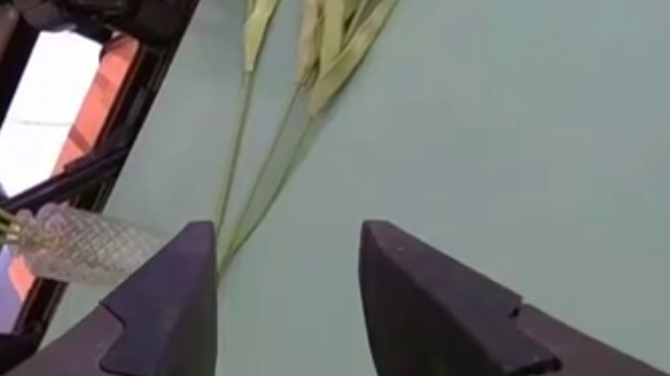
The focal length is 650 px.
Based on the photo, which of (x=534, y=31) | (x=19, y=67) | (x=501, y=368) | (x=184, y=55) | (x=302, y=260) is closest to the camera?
(x=501, y=368)

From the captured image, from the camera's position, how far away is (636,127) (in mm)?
322

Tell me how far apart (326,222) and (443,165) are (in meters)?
0.090

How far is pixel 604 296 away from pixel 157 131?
40.7 cm

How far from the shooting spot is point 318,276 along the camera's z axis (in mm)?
429

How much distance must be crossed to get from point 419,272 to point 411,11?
1.207 ft

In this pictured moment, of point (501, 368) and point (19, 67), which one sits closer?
point (501, 368)

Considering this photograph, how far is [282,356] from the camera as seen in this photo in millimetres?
432

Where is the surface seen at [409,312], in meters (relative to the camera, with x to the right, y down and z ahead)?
(0.009, 0.016, 0.086)

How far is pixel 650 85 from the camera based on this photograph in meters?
0.322

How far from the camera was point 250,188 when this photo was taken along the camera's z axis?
49.2 cm

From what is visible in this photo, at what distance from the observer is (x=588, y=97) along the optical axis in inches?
13.40

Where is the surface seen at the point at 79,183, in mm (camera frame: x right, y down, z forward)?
(-240, -3, 585)

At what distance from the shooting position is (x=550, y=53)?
1.176 ft

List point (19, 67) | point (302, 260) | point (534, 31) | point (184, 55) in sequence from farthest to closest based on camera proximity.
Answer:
1. point (19, 67)
2. point (184, 55)
3. point (302, 260)
4. point (534, 31)

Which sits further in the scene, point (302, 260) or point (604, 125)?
point (302, 260)

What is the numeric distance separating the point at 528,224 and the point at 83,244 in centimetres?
31.4

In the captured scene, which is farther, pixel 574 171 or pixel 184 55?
pixel 184 55

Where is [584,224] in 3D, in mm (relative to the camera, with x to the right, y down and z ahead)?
(115, 16, 327)

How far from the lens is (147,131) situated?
59.9 cm

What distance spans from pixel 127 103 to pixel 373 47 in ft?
0.990

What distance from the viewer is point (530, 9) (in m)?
0.372
